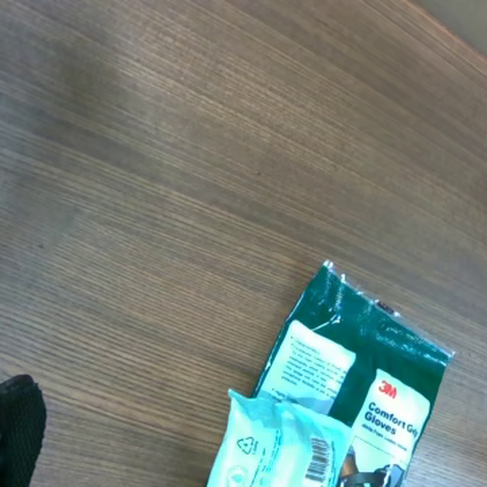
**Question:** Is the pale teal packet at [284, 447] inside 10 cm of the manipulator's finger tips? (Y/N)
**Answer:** N.

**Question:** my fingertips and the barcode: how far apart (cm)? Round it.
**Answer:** Around 19 cm.

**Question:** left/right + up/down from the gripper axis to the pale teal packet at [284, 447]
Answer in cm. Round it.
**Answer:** Right by 1 cm and down by 14 cm.

